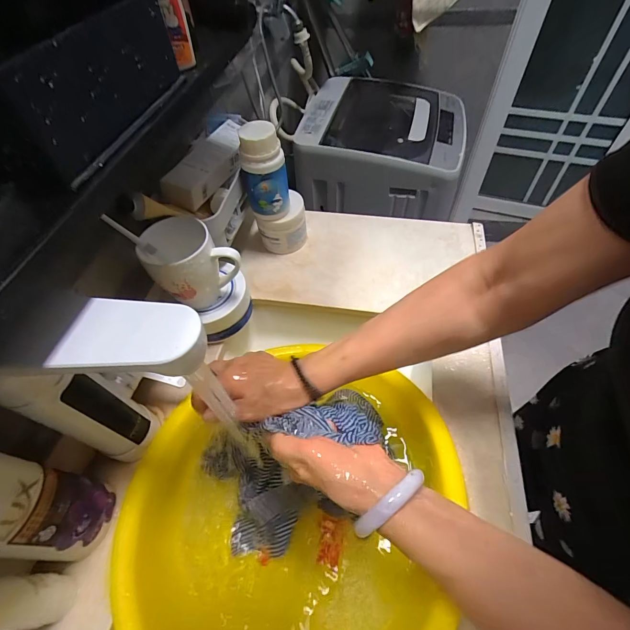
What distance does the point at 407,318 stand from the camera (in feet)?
1.027

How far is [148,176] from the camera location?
0.464m

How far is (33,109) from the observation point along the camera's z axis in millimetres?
176

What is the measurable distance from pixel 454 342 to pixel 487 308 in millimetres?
43

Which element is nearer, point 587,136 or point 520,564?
point 520,564

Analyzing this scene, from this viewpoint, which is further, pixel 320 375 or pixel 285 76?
pixel 285 76

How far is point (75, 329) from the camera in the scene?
217 millimetres

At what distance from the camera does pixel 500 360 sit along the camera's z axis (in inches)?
17.17

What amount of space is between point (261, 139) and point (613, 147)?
1.724 m

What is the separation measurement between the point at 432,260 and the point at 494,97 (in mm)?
1058

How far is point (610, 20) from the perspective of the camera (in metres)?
1.144

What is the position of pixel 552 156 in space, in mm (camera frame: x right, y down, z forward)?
(1075, -719, 1526)

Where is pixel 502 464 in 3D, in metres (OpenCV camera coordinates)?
(0.210, 0.168, 0.377)

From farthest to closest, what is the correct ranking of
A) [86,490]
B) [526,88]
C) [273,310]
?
[526,88], [273,310], [86,490]

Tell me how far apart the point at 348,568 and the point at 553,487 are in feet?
0.789

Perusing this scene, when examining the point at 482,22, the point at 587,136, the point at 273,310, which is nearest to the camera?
the point at 273,310

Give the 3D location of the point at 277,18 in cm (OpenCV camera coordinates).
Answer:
(-8.4, -66.0, 75.0)

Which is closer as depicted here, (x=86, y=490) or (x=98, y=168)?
(x=98, y=168)

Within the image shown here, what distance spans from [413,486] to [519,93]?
1508mm

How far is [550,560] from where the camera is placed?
0.228 metres

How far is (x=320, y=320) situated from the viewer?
1.798 feet

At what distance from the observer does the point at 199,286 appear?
0.418 metres

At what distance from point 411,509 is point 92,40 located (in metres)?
0.379
